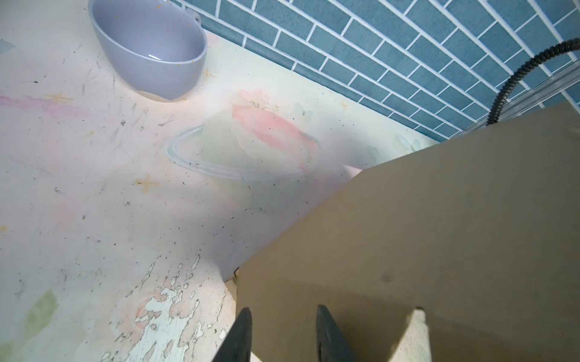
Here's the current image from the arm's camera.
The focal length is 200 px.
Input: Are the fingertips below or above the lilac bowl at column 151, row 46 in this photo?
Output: Below.
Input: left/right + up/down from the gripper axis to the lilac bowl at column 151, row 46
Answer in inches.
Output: 7.9 inches left and 5.3 inches up.
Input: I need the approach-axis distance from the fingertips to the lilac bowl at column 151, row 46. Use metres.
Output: Around 0.308 metres.
